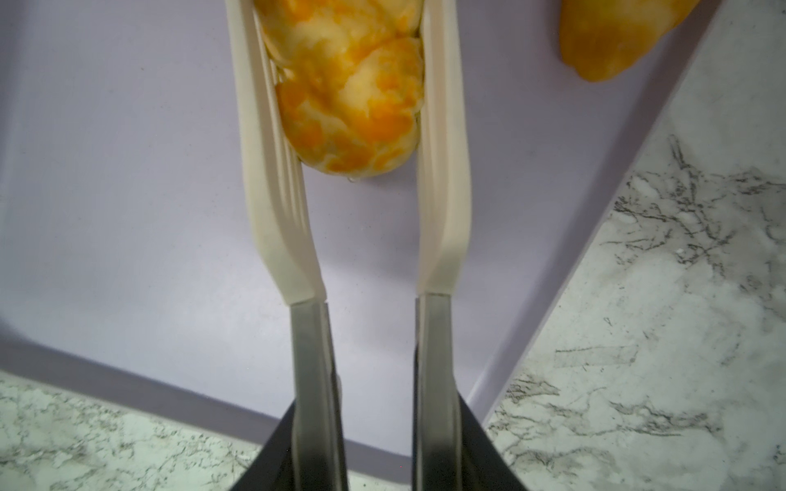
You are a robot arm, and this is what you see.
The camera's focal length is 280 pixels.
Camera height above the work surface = 6 inches
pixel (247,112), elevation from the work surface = 3 inches
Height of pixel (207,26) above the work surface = 0 inches
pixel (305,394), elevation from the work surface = 3 inches
